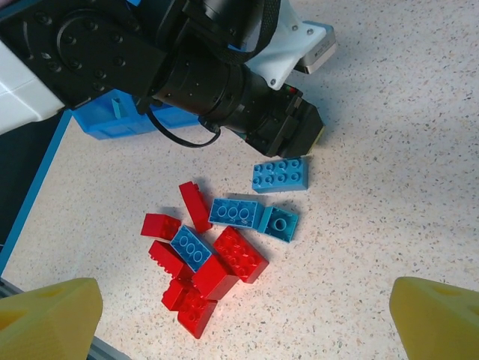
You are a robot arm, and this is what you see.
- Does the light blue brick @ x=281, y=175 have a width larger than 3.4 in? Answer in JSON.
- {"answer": false}
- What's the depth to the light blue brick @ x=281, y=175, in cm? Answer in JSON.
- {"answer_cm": 33.5}
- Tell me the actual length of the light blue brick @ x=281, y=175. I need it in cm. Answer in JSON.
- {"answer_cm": 6.5}
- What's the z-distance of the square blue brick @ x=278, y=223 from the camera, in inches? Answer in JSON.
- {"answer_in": 12.7}
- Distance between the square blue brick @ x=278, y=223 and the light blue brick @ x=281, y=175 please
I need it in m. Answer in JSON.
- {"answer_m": 0.054}
